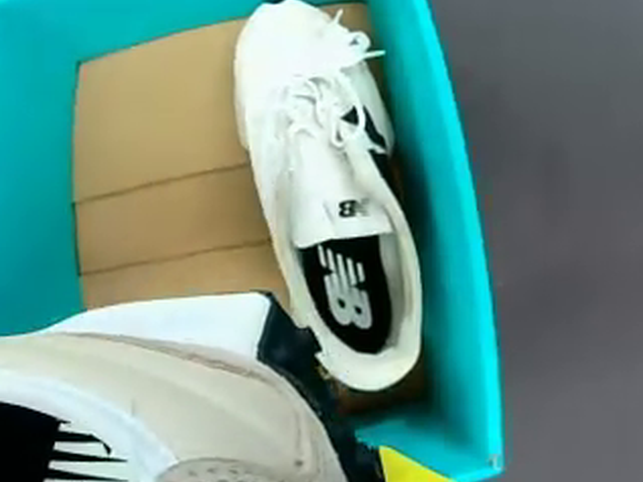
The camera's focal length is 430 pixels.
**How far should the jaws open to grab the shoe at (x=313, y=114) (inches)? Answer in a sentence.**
Measured across, the shoe at (x=313, y=114) comes to 2.9 inches.

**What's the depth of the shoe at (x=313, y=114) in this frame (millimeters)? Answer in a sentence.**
The shoe at (x=313, y=114) is at a depth of 245 millimeters.

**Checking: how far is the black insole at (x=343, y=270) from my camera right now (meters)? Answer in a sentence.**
Measured from the camera, the black insole at (x=343, y=270) is 0.289 meters away.

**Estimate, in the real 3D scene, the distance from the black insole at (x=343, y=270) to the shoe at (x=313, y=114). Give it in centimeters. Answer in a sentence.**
The segment joining the black insole at (x=343, y=270) and the shoe at (x=313, y=114) has a length of 10.5 centimeters.

